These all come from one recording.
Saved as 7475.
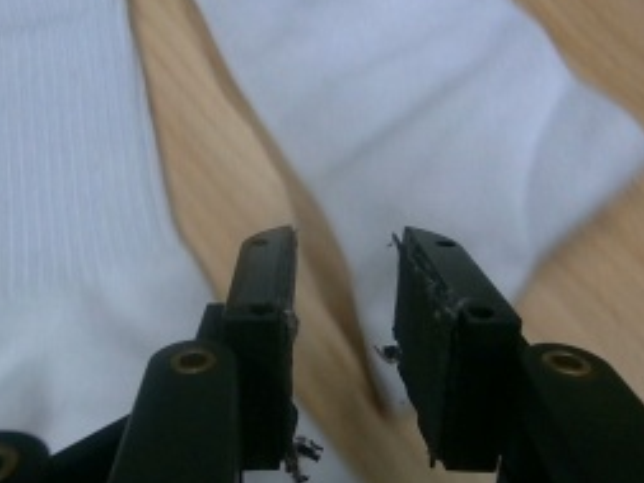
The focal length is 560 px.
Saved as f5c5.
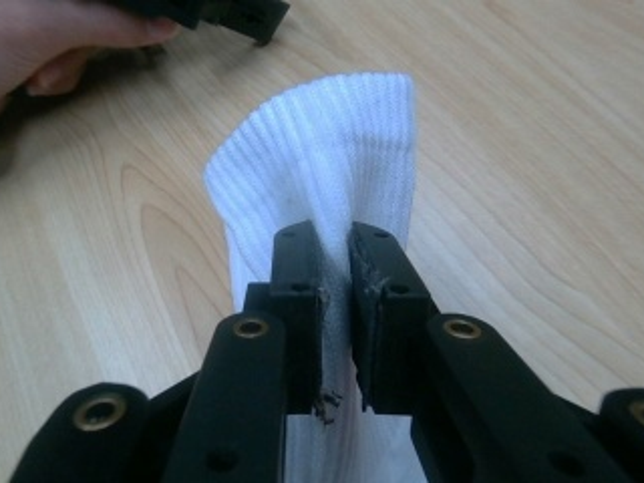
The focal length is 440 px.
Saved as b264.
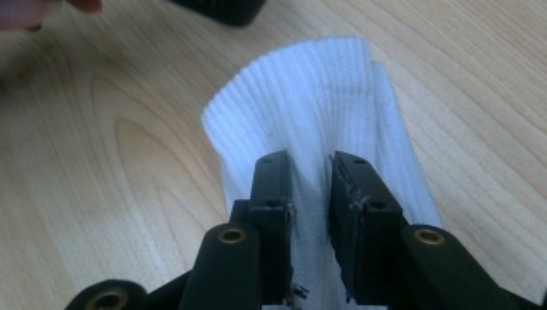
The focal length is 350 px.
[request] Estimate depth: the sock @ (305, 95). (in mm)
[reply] 101 mm.
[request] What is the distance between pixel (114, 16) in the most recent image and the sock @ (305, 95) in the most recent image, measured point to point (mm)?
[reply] 127 mm.
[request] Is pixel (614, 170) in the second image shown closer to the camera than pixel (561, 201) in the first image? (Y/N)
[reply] N.
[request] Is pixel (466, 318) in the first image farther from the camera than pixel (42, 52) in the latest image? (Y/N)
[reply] N.
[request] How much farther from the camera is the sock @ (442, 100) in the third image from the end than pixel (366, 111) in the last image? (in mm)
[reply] 55 mm.
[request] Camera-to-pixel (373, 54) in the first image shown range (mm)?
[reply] 168 mm.
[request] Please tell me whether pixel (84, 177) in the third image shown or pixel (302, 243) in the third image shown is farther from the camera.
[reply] Pixel (84, 177) in the third image shown.
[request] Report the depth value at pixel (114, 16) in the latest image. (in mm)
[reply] 176 mm.
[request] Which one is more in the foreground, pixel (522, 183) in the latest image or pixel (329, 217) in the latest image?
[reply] Pixel (329, 217) in the latest image.
